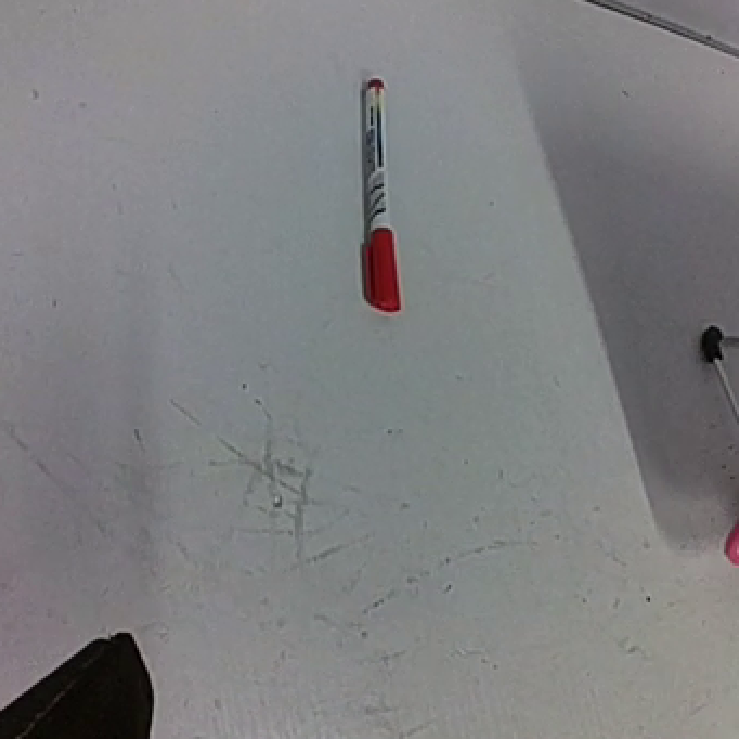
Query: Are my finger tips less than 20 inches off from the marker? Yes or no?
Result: yes
